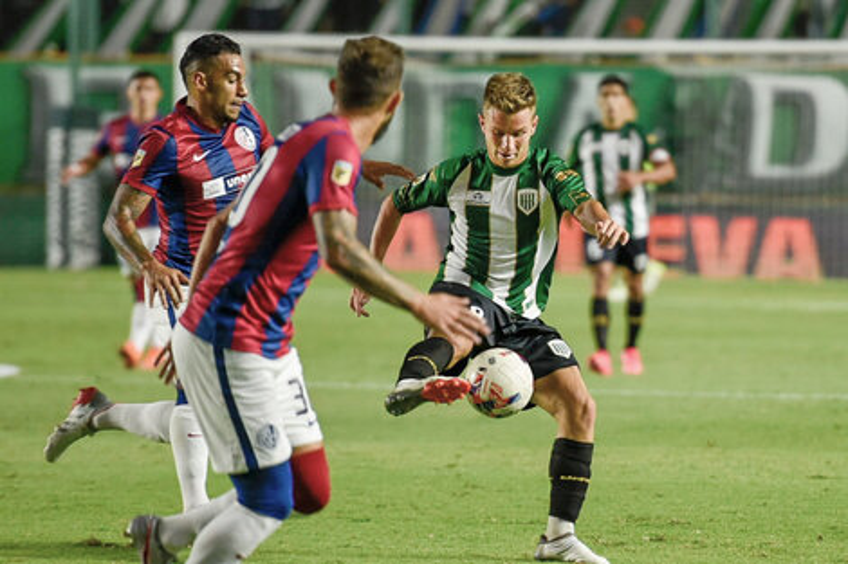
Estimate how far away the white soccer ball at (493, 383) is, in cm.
1175.8
